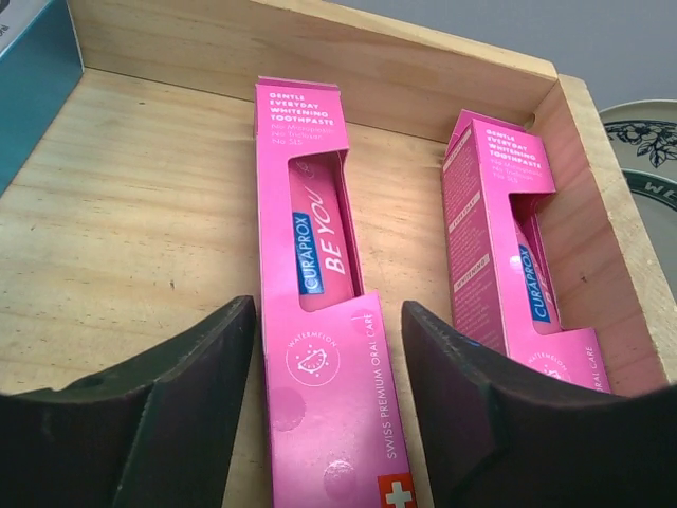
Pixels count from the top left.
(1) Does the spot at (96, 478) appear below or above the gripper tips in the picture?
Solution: below
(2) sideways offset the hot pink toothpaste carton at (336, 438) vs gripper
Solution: 0.3 cm to the right
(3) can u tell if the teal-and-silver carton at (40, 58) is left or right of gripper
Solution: left
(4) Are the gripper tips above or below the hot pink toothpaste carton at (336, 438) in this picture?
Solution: above
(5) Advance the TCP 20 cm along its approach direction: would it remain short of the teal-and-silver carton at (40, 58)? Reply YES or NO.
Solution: NO
